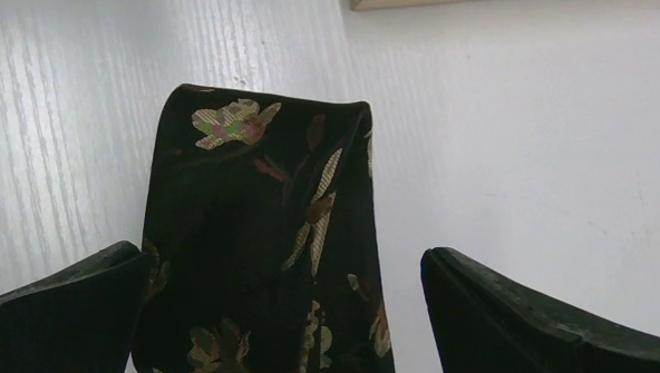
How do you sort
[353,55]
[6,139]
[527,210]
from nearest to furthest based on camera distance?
[6,139], [353,55], [527,210]

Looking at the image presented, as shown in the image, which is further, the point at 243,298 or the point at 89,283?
the point at 243,298

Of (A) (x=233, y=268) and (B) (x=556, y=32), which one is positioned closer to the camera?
(A) (x=233, y=268)

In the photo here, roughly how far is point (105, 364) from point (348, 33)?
16.1cm

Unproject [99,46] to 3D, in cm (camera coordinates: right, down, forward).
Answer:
(-9.1, -5.6, 18.4)

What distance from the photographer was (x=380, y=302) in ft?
0.676

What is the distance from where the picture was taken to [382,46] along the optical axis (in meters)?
0.216

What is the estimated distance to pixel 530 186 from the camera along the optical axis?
236 millimetres

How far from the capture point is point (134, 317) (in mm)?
136

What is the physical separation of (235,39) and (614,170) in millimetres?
194

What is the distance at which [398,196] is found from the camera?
0.218 meters

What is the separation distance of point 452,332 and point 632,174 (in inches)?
7.02

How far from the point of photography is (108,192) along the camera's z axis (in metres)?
0.185

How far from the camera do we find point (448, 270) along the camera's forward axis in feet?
0.426

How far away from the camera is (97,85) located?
0.603 ft

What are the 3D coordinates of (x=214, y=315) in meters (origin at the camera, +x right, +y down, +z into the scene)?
(-0.034, 0.038, 0.137)

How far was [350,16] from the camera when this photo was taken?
0.212m

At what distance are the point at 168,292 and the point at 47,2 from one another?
0.126 metres

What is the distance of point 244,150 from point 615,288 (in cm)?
20.8

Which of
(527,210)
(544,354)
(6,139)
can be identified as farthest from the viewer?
(527,210)

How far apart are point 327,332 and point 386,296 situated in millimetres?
32

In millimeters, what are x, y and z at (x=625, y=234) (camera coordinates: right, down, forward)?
(147, 24, 251)
